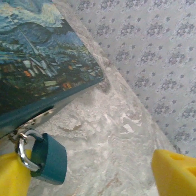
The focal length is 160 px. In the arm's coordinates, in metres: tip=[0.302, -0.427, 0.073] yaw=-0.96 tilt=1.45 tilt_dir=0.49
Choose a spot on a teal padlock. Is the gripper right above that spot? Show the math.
Teal padlock: at (49, 159)
Going straight down, the gripper lands at: (36, 189)
Gap right in the image ≈ -0.023 m (measured parallel to the ground, though from here the point appears right of the landing spot)
Gap up in the image ≈ -0.008 m (measured parallel to the ground, though from here the point appears above the landing spot)
Image right, in the arm's axes = (cos(yaw), sin(yaw)) = (cos(-0.96), sin(-0.96)) = (0.574, -0.819)
Image up, in the arm's axes = (-sin(yaw), cos(yaw)) = (0.819, 0.574)
Move = gap right × image right + gap up × image up = -0.023 × (0.574, -0.819) + (-0.008) × (0.819, 0.574) = (-0.020, 0.014) m
New position = tip + move = (0.302, -0.427) + (-0.020, 0.014) = (0.282, -0.413) m
Distance to move = √((-0.020)² + 0.014²) = 0.024 m
Lined up (within 0.02 m)? 0.024 ≥ 0.02, so no
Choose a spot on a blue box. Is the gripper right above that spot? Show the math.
Blue box: at (18, 69)
Going straight down, the gripper lands at: (36, 189)
Gap right in the image ≈ -0.060 m
Gap up in the image ≈ 0.002 m
Image right, in the arm's axes = (cos(yaw), sin(yaw)) = (cos(-0.96), sin(-0.96)) = (0.574, -0.819)
Image up, in the arm's axes = (-sin(yaw), cos(yaw)) = (0.819, 0.574)
Move = gap right × image right + gap up × image up = -0.060 × (0.574, -0.819) + 0.002 × (0.819, 0.574) = (-0.033, 0.050) m
New position = tip + move = (0.302, -0.427) + (-0.033, 0.050) = (0.269, -0.377) m
Distance to move = √((-0.033)² + 0.050²) = 0.060 m
Lined up (within 0.02 m)? 0.060 ≥ 0.02, so no
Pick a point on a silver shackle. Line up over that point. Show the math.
Silver shackle: at (24, 153)
Going straight down, the gripper lands at: (36, 189)
Gap right in the image ≈ -0.035 m
Gap up in the image ≈ -0.011 m (measured parallel to the ground, though from here the point appears above the landing spot)
Image right, in the arm's axes = (cos(yaw), sin(yaw)) = (cos(-0.96), sin(-0.96)) = (0.574, -0.819)
Image up, in the arm's axes = (-sin(yaw), cos(yaw)) = (0.819, 0.574)
Move = gap right × image right + gap up × image up = -0.035 × (0.574, -0.819) + (-0.011) × (0.819, 0.574) = (-0.029, 0.022) m
New position = tip + move = (0.302, -0.427) + (-0.029, 0.022) = (0.273, -0.405) m
Distance to move = √((-0.029)² + 0.022²) = 0.036 m
Lined up before the move (within 0.02 m)? 0.036 ≥ 0.02, so no
